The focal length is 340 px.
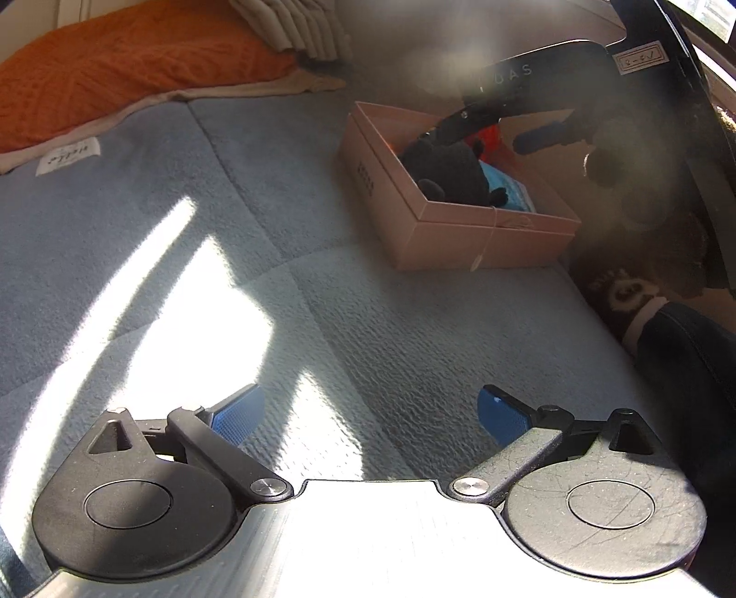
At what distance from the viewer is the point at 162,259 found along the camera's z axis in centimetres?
21.4

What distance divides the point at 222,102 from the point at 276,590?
51.4 centimetres

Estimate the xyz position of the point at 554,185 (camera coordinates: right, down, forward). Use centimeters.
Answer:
(27.2, -17.2, 42.3)

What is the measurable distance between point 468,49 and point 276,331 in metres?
0.514

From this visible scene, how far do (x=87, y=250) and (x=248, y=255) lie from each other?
13.5 cm

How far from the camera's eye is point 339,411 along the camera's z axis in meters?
0.188

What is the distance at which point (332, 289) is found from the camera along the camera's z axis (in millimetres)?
238

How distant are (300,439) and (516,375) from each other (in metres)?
0.158

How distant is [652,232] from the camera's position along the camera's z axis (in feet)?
0.985

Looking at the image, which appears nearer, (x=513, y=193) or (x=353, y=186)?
(x=513, y=193)

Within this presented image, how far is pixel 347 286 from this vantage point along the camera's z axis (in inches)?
9.58

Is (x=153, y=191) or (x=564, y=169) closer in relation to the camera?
(x=153, y=191)

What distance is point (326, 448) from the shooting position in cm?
17.2

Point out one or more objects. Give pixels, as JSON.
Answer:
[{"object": "loose thread", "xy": [485, 239]}]

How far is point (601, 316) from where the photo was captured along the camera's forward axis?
1.053ft

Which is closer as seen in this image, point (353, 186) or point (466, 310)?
point (466, 310)

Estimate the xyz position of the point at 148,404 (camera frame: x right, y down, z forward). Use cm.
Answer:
(-11.8, 5.4, 15.2)

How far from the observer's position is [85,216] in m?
0.215
